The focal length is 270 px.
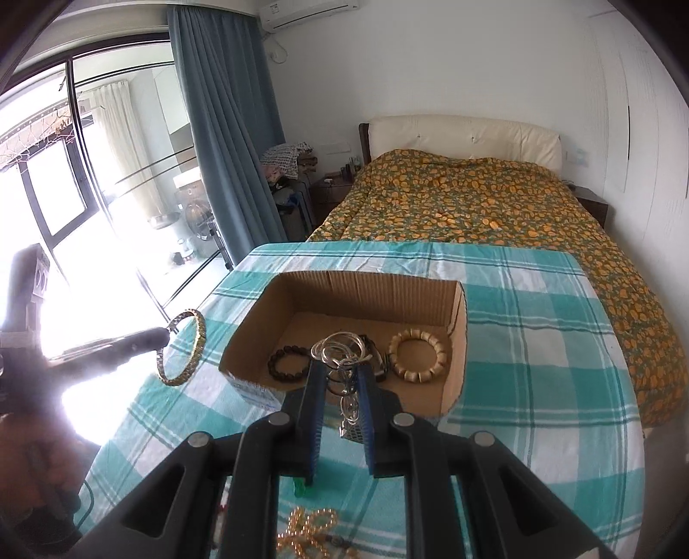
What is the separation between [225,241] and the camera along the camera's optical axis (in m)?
1.707

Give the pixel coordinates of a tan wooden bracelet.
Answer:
(417, 352)

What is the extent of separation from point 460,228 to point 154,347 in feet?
4.303

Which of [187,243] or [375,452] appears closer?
[375,452]

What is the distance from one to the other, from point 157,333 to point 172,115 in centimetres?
291.6

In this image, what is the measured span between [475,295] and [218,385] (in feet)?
1.533

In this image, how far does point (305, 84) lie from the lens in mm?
1800

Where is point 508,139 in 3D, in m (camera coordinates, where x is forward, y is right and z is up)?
(1.437, 1.283, 1.209)

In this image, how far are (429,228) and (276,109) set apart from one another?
6.443ft

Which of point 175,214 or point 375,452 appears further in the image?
point 175,214

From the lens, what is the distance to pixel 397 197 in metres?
1.601

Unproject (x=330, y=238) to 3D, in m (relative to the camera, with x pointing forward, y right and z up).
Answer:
(1.287, -0.044, 0.292)

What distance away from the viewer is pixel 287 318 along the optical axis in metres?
0.459

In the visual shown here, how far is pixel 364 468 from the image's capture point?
0.850 feet

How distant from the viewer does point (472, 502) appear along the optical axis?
0.156 feet

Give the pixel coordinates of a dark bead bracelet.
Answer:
(286, 365)

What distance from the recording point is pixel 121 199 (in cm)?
191.7

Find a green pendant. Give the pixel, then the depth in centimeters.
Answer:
[299, 490], 24.4 centimeters

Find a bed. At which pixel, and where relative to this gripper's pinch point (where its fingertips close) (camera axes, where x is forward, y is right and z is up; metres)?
(473, 202), offset (1.252, 0.808, 0.615)

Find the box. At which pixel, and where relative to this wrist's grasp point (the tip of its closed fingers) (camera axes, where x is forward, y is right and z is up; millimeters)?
[370,279], offset (253, 43, 63)

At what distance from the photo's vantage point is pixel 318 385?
10.0 cm

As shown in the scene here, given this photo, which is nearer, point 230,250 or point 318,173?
point 230,250
